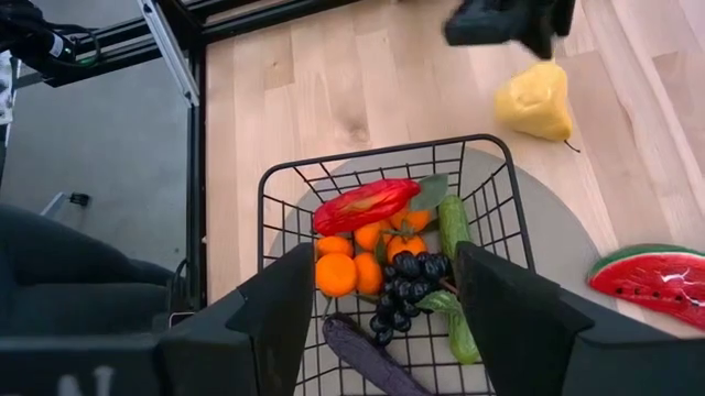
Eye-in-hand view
The red chili seen at [366, 206] and the watermelon slice seen at [652, 279] differ in distance from the gripper's fingertips, and the closer object is the red chili.
For the purple eggplant seen at [358, 343] to get to the watermelon slice seen at [652, 279], it must be dragged across the image to the right.
To place the watermelon slice seen at [652, 279] at the cucumber seen at [452, 224], the robot would have to move it horizontally to the left in the image.
In image terms, the vertical direction the watermelon slice seen at [652, 279] must move to reach the purple eggplant seen at [358, 343] is down.
In image terms, the vertical direction the purple eggplant seen at [358, 343] must move to reach the cucumber seen at [452, 224] is up.
